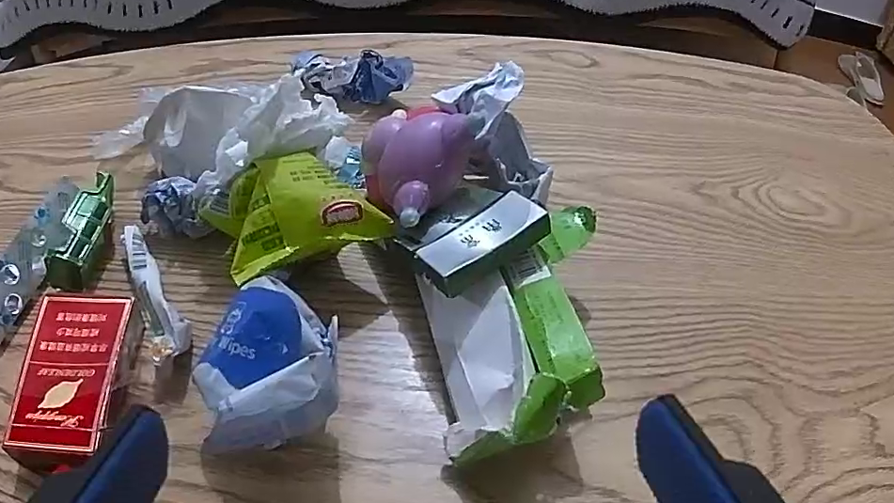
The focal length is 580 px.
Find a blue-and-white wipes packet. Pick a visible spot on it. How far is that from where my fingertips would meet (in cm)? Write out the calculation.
Where the fingertips would meet: at (408, 410), depth ≈ 12.9 cm
Blue-and-white wipes packet: at (267, 369), depth ≈ 20.3 cm
Ahead = object depth - fingertip depth = 20.3 - 12.9 = 7.4 cm
Right of the fingertips ≈ -5.0 cm
Down from the fingertips ≈ 0.7 cm
Total distance = √(ahead² + right² + down²) = √(7.4² + (-5.0)² + 0.7²) = 9.0 cm
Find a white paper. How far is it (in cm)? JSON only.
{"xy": [476, 327], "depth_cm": 23.8}
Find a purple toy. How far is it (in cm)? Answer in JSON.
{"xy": [413, 152], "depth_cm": 27.4}
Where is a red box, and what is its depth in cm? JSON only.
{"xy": [84, 339], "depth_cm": 24.6}
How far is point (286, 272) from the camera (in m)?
0.275
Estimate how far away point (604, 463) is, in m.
0.221
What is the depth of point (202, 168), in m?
0.319
